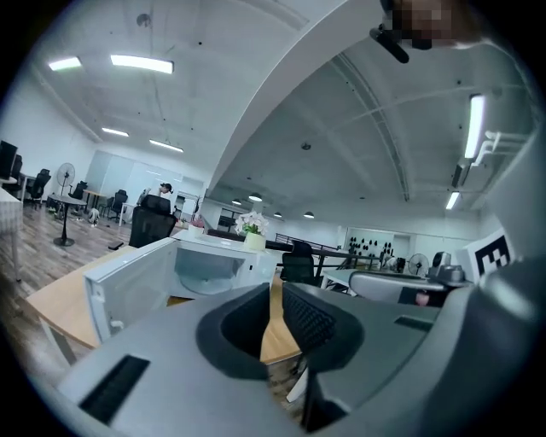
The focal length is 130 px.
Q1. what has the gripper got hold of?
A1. a wooden spatula

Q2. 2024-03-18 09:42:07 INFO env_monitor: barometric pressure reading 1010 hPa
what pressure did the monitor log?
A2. it logged 1010 hPa.

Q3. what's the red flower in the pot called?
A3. the flowers are white, not red

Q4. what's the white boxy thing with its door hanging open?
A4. it looks like a microwave.

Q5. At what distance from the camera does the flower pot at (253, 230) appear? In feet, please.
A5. 2.0ft

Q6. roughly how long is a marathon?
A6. about 42 km

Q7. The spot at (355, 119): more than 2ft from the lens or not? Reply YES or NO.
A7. YES

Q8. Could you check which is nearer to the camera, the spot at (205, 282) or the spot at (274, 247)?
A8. the spot at (205, 282)

